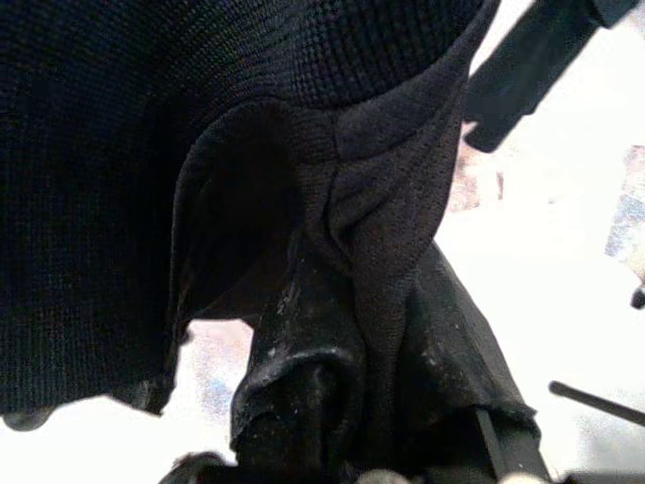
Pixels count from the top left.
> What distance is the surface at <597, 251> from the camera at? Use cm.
Around 81.3 centimetres
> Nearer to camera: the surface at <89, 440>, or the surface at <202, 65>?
The surface at <202, 65>
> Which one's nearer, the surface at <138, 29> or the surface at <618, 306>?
The surface at <138, 29>
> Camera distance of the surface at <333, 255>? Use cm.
Around 6.2 centimetres
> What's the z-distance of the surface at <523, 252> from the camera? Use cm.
Around 79.9 centimetres
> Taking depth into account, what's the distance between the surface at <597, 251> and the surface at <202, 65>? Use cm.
Around 94.3 centimetres
